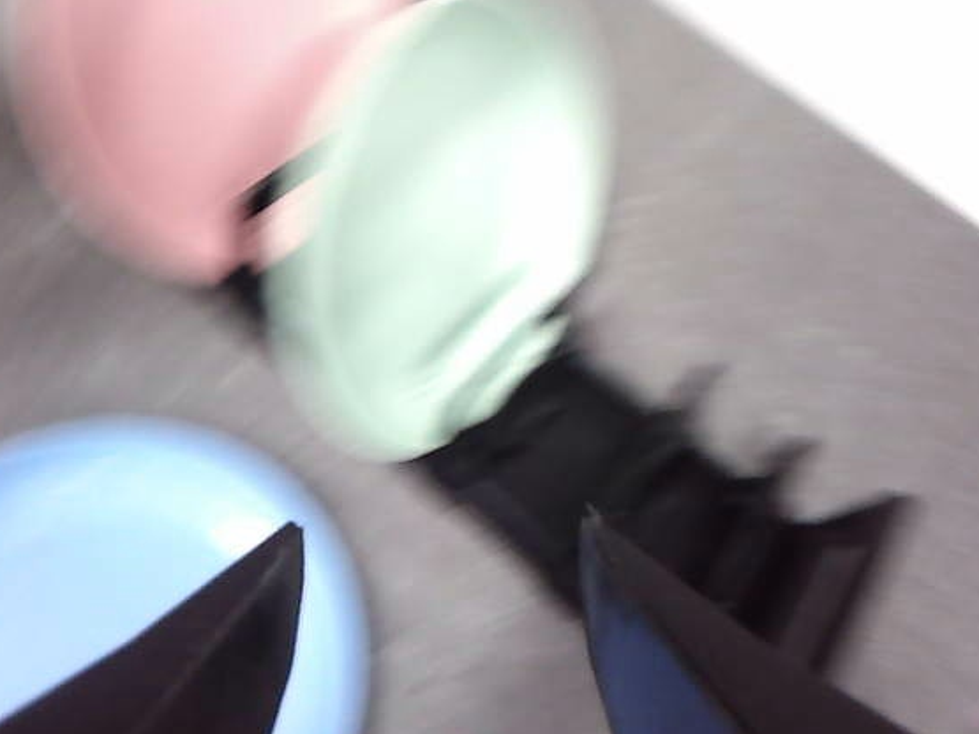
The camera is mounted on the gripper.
whats the distance to the blue plate @ (64,537) from the gripper fingers
Give it in centimetres.

27.0 centimetres

